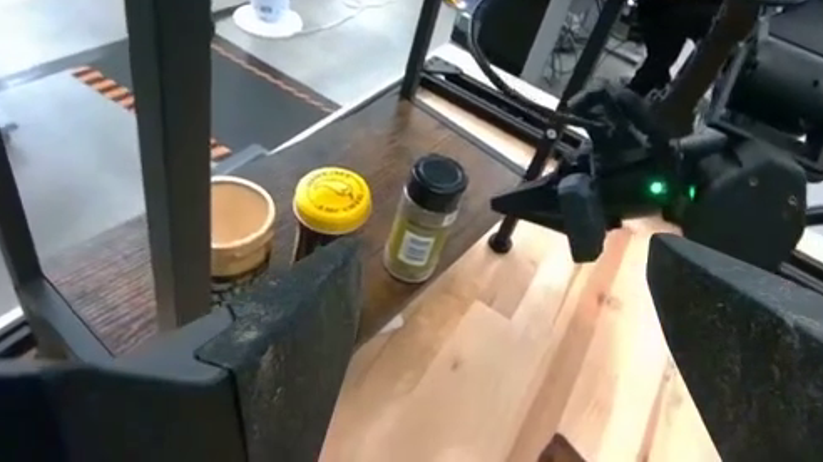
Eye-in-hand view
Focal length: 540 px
Query: The yellow-lidded jar near <333, 195> is on the left or the right of the end effector?
(1) left
(2) right
Result: (1) left
Query: How far left or right of the fingertips is the tan-lidded jar near <243, 208>?
(1) right 14cm
(2) left 14cm
Result: (2) left 14cm
Query: Determine the axial distance between the fingertips and the yellow-lidded jar near <333, 195>.
(1) 23cm
(2) 11cm
Result: (1) 23cm
Query: How far must you still advance to be level with the tan-lidded jar near <243, 208>?
(1) 12cm
(2) 33cm
(3) 53cm
(4) 20cm
Result: (4) 20cm
